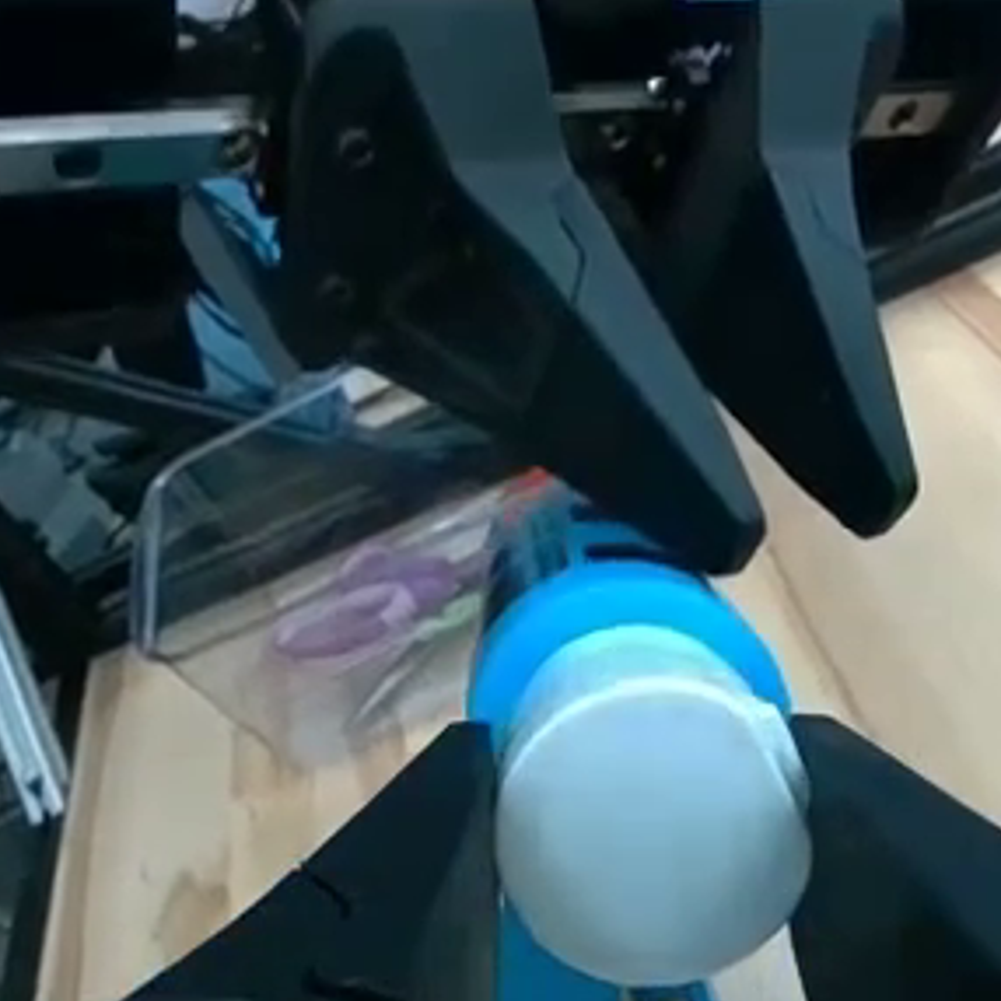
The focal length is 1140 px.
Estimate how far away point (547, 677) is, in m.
0.104
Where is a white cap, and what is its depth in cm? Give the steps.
Location: (649, 785)
Endpoints: (498, 806), (803, 806)
Apparent size = 803 − 498 = 305 px
Physical size ≈ 2.5 cm
Distance = focal length × physical size / apparent size = 1140 × 2.5 / 305 = 9.3 cm
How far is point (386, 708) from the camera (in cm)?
53.7
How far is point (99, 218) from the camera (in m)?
0.151
